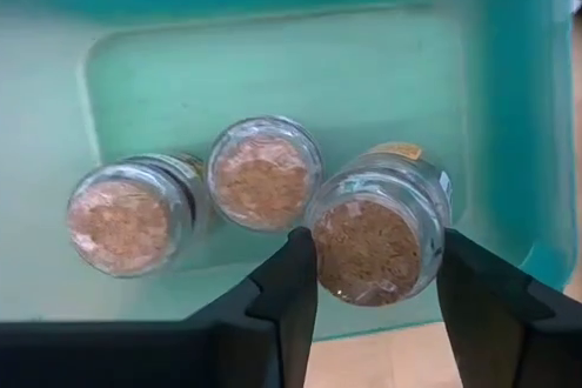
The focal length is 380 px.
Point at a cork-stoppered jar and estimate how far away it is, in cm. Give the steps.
Pixel: (265, 166)
Endpoints: (265, 116), (265, 231)
Size in the image = 231 − 116 = 115 px
Physical size ≈ 3.6 cm
Depth = focal length × physical size ÷ size in the image = 380 × 3.6 ÷ 115 = 11.9 cm
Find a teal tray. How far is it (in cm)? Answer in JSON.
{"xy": [124, 57], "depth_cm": 16.3}
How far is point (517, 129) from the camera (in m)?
0.169
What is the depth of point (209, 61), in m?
0.167
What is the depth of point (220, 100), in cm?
16.9
